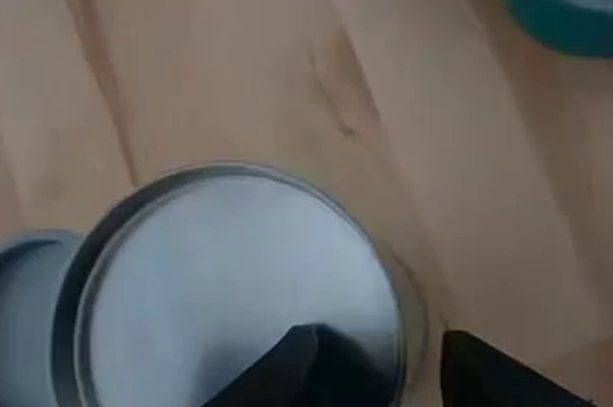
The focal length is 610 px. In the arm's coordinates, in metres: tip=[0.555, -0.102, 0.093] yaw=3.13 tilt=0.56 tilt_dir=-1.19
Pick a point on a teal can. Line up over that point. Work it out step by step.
Teal can: at (597, 15)
Spot straight below the gripper: (396, 362)
Gap right in the image ≈ 0.051 m
Gap up in the image ≈ 0.096 m
Image right, in the arm's axes = (cos(yaw), sin(yaw)) = (cos(3.13), sin(3.13)) = (-1.000, 0.012)
Image up, in the arm's axes = (-sin(yaw), cos(yaw)) = (-0.012, -1.000)
Move = gap right · image right + gap up · image up = 0.051 · (-1.000, 0.012) + 0.096 · (-0.012, -1.000) = (-0.052, -0.095) m
New position = tip + move = (0.555, -0.102) + (-0.052, -0.095) = (0.503, -0.197) m
Length of the move = √((-0.052)² + (-0.095)²) = 0.108 m
Lined up before moving (within 0.02 m)? 0.108 ≥ 0.02, so no
